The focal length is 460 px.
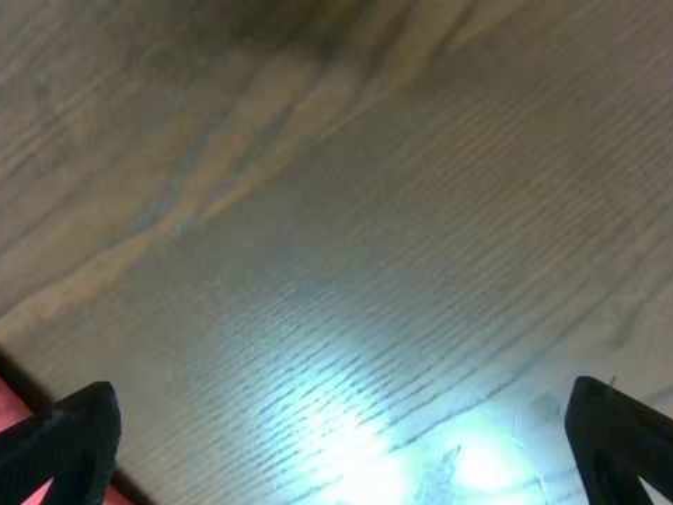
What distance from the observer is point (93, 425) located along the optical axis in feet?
0.28

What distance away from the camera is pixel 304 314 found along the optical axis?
24.3cm

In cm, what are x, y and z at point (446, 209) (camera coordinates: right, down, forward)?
(5.7, -2.2, 23.4)

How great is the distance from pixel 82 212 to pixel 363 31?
172mm

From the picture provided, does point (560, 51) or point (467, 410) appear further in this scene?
point (467, 410)

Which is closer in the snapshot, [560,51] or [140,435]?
[560,51]

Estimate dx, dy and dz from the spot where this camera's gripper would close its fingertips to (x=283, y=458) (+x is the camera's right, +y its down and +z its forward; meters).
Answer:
(-0.030, 0.081, 0.161)

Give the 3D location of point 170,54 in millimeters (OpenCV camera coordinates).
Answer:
(-83, -99, 226)

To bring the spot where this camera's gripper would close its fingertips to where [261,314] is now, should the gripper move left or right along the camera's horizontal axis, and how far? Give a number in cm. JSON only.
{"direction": "left", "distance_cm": 4.0}

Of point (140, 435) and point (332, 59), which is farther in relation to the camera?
point (140, 435)

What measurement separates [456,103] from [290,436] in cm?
19.9

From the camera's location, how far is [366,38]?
223 millimetres

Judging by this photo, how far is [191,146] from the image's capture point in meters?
0.23

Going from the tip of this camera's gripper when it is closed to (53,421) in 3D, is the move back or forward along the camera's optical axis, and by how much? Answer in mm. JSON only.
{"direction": "back", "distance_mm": 20}

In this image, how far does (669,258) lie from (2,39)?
0.36 m

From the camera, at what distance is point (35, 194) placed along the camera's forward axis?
237mm

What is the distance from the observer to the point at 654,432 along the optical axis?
7.0 cm

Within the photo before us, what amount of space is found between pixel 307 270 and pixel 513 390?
0.428ft

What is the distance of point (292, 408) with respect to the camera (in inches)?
9.90

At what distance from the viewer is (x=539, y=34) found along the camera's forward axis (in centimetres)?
22.0

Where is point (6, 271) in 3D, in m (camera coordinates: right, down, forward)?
(-0.177, 0.010, 0.244)

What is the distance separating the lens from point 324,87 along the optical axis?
0.23 meters

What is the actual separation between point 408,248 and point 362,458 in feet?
0.40

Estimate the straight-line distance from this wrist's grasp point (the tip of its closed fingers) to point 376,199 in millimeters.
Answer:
153

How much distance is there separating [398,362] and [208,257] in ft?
0.38
